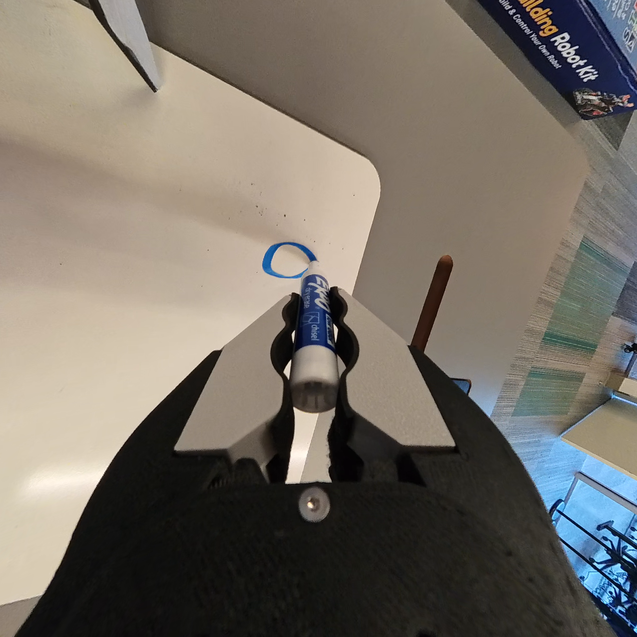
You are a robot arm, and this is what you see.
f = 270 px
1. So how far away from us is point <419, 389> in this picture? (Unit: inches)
3.1
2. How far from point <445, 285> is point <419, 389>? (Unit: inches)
8.0
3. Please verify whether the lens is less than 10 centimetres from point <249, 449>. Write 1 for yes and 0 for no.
1
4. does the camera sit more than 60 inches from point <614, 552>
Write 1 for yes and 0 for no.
1
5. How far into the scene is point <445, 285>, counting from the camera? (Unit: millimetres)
253
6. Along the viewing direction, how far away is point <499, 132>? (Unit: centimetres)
23.2
